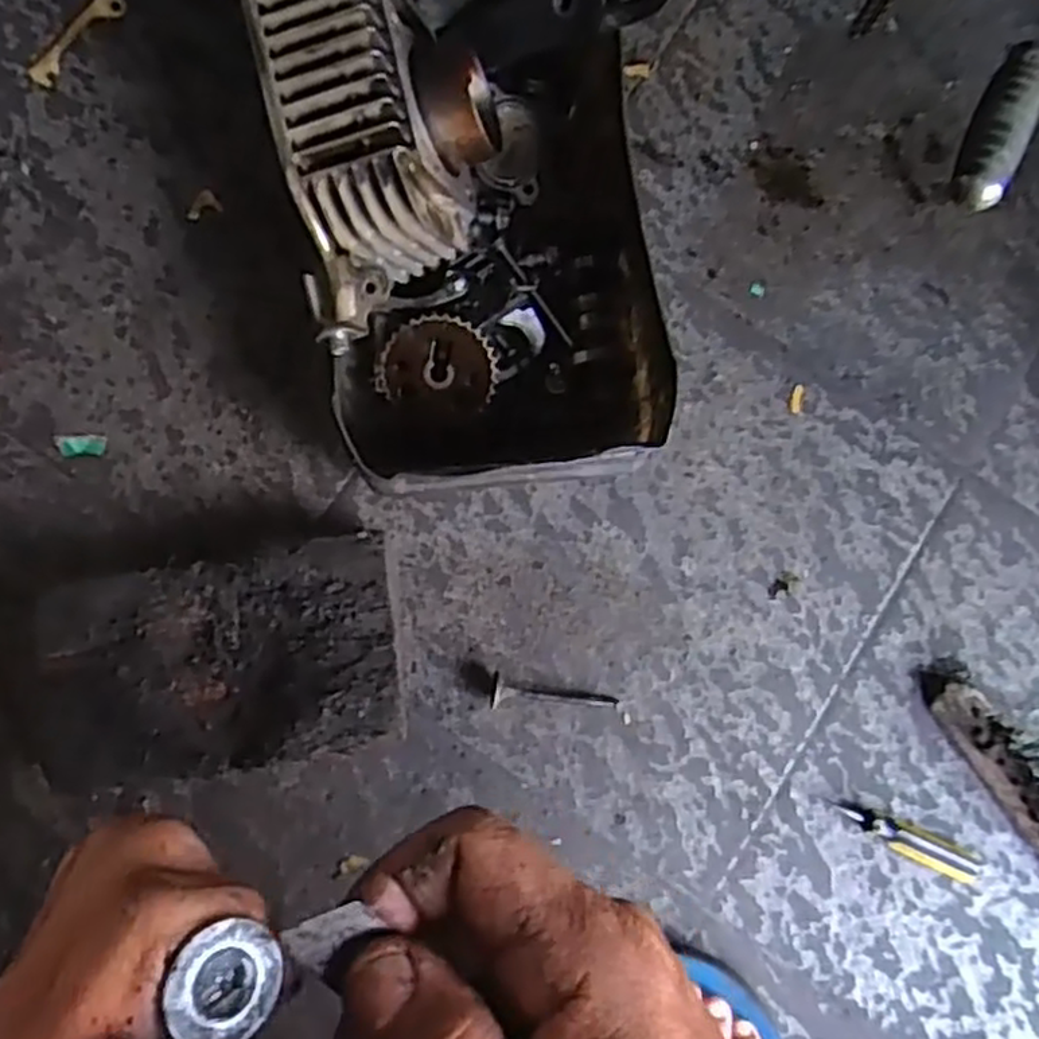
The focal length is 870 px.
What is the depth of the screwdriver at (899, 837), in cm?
48.5
